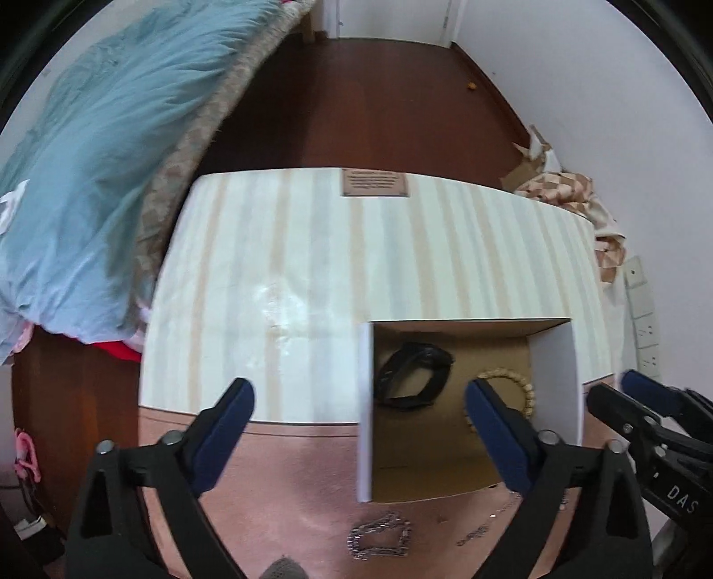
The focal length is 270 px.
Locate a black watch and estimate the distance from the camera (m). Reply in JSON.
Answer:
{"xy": [412, 377], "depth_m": 0.228}

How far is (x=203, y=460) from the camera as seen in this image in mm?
61

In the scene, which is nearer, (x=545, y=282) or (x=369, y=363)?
(x=369, y=363)

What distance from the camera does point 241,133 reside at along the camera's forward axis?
0.908 metres

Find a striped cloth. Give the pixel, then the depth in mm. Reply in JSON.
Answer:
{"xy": [312, 250], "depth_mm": 262}

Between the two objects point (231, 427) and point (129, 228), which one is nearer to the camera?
point (231, 427)

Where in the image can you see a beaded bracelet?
(517, 388)

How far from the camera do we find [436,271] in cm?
26.0

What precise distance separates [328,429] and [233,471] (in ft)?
0.336

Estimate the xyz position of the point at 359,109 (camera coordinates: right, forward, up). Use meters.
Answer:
(0.006, 0.973, 0.834)

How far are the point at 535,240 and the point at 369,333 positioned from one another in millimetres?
257

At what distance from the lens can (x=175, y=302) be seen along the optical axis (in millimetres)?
240

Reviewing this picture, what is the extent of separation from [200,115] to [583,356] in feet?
2.244

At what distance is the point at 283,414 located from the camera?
21.6 cm

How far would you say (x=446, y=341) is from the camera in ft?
0.744

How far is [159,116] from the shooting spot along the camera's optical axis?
0.229m

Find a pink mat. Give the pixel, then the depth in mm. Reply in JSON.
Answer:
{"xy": [276, 481], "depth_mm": 196}

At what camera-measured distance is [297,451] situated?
0.677ft

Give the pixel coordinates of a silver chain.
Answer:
(379, 541)

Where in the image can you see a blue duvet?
(89, 156)

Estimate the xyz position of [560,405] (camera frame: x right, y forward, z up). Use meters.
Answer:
(0.177, 0.178, -0.091)

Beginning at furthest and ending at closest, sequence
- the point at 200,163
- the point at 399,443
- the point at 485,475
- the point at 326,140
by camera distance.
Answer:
the point at 326,140 → the point at 200,163 → the point at 399,443 → the point at 485,475

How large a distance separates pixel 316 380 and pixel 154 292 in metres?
0.261
